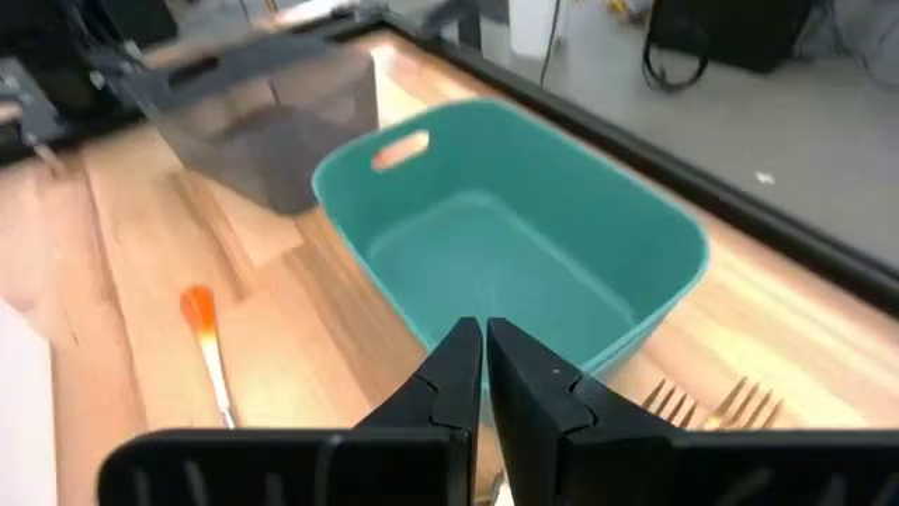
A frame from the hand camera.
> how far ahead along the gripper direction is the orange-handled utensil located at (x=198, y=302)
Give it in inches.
roughly 7.5 inches
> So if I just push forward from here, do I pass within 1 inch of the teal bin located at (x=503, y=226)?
no
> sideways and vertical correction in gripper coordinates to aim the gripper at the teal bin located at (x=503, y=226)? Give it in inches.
right by 1.2 inches; down by 1.7 inches
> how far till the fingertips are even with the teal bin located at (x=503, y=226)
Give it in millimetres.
roughly 233 millimetres
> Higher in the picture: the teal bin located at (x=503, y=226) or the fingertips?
the teal bin located at (x=503, y=226)
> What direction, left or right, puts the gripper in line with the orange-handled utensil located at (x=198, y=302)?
left
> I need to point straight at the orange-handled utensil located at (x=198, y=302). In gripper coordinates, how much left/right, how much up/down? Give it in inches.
left by 7.3 inches; down by 3.4 inches
